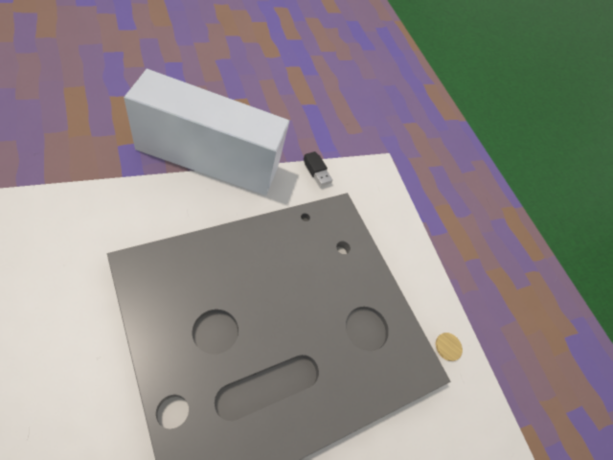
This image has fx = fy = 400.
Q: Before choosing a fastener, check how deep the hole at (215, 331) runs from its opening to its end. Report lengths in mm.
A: 7 mm
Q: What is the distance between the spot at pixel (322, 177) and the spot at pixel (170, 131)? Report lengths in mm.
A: 126 mm
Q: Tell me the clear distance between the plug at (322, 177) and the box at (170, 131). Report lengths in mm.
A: 24 mm
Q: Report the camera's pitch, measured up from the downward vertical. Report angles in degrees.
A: 33 degrees
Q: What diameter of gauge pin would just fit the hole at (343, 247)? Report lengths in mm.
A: 11 mm
